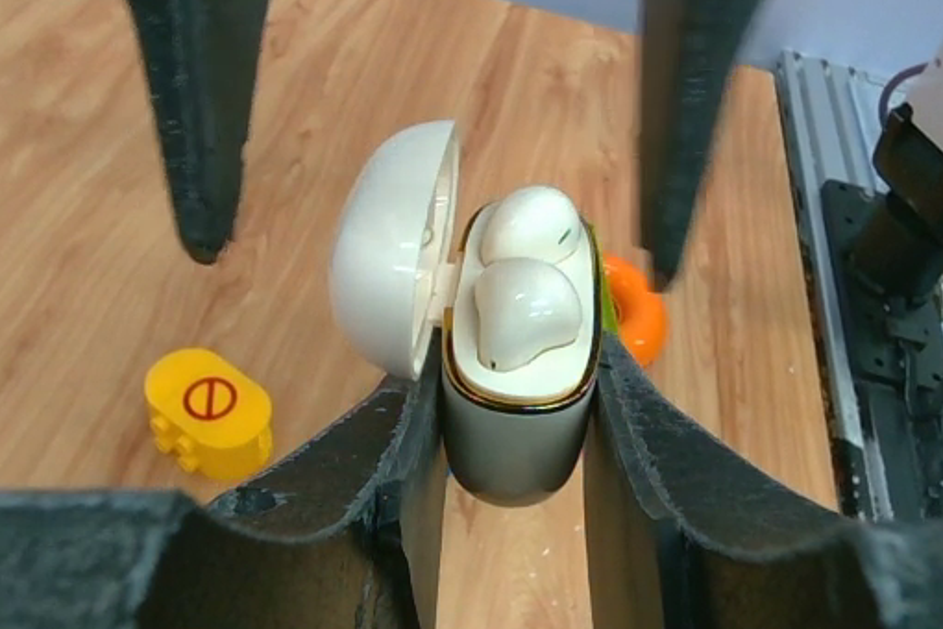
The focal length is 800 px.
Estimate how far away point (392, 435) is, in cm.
9.5
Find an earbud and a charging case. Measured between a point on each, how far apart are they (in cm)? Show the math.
Earbud: pixel (527, 298), depth ≈ 10.9 cm
Charging case: pixel (402, 274), depth ≈ 10.1 cm
Offset across the image ≈ 1.6 cm
Depth offset = 10.9 - 10.1 = 0.8 cm
Straight-line distance = √(offset across the image² + depth offset²) = √(1.6² + 0.8²) = 1.8 cm
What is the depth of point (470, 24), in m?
0.711
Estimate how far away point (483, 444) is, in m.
0.109
